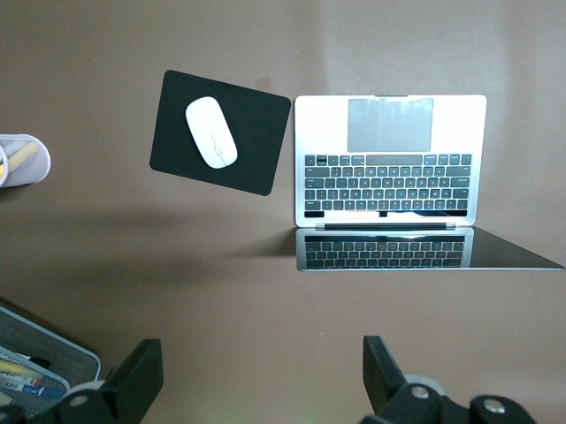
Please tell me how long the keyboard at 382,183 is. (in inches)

10.7 in

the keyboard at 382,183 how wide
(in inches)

3.6 in

